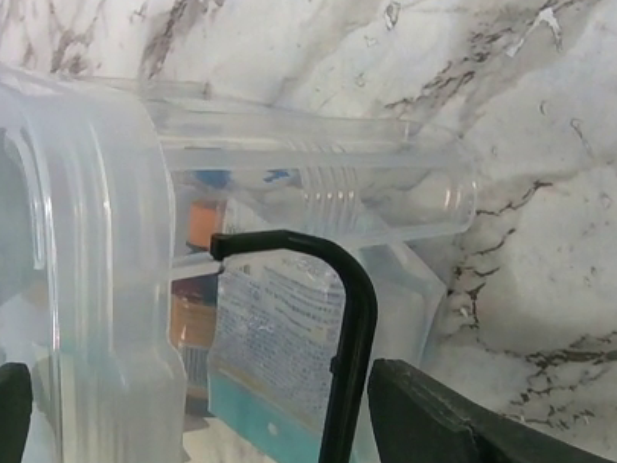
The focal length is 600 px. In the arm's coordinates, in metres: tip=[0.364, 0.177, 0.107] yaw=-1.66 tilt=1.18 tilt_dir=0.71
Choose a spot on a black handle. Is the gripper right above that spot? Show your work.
Black handle: at (351, 366)
Going straight down, the gripper lands at: (202, 370)
Gap right in the picture ≈ 0.020 m
Gap up in the picture ≈ 0.002 m
Picture right, in the arm's axes = (cos(yaw), sin(yaw)) = (cos(-1.66), sin(-1.66)) = (-0.089, -0.996)
Picture up, in the arm's axes = (-sin(yaw), cos(yaw)) = (0.996, -0.089)
Move = gap right * picture right + gap up * picture up = 0.020 * (-0.089, -0.996) + 0.002 * (0.996, -0.089) = (0.000, -0.020) m
Goal = tip + move = (0.364, 0.177) + (0.000, -0.020) = (0.364, 0.157) m
Distance to move = sqrt(0.000^2 + (-0.020)^2) = 0.02000 m
Lined up (within 0.02 m)? 0.02000 >= 0.02, so no
